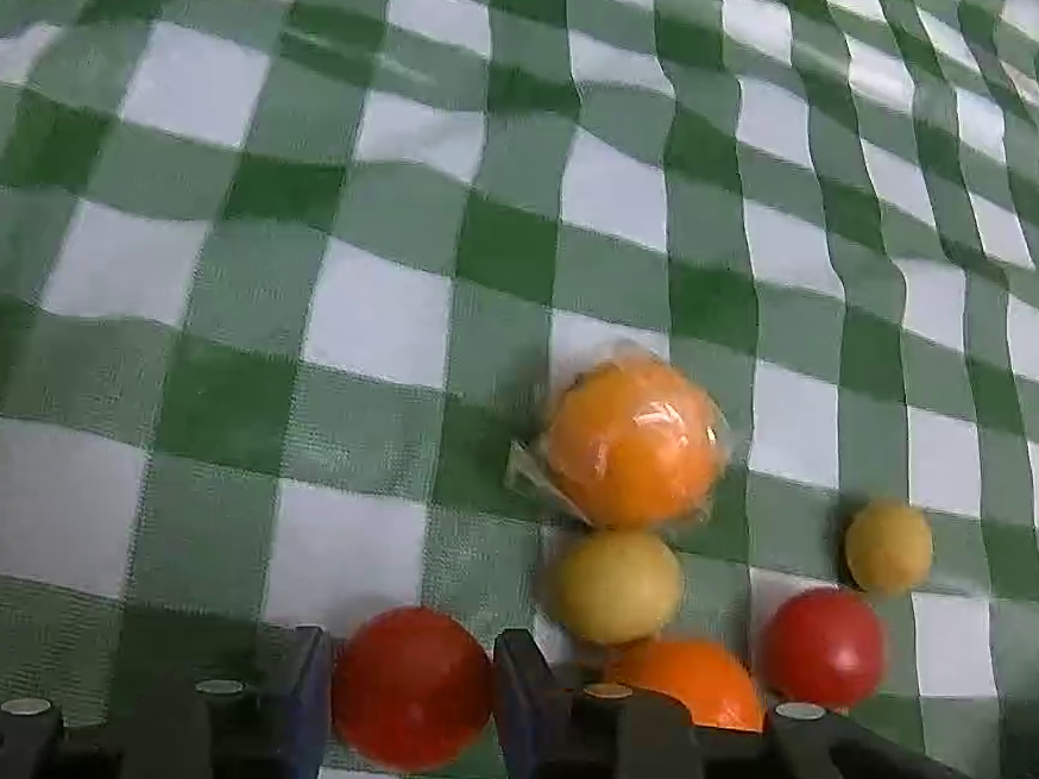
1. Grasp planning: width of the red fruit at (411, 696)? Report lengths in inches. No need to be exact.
Around 1 inch across.
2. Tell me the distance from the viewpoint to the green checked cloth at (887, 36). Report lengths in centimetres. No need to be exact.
Its depth is about 32 centimetres.
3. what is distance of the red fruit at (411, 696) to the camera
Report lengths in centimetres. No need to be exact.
14 centimetres from the camera.
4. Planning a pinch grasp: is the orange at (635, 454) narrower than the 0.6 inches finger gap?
Nope.
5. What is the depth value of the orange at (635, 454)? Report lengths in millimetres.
It's 182 millimetres away.
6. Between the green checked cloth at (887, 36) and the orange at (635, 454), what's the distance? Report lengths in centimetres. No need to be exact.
I'd say 28 centimetres.
